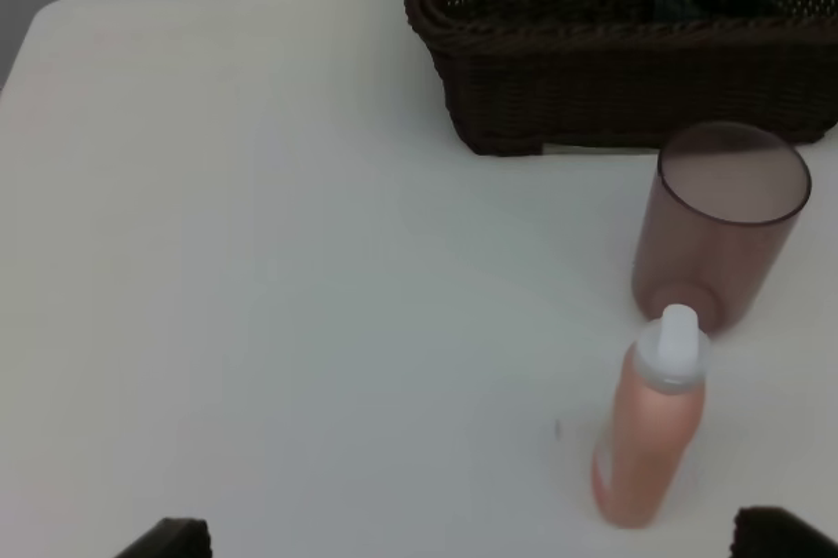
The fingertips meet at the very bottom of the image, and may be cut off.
In this picture, the mauve cup at (720, 219) is left of the gripper or right?
Answer:
Right
what's the forward distance to the pink white-capped bottle at (649, 441) from the fingertips along the approach axis
Answer:
Approx. 188 mm
how far ahead of the gripper tips is the mauve cup at (720, 219) along its axis
Answer:
Approx. 262 mm
left or right for the pink white-capped bottle at (649, 441)
Answer:
Right
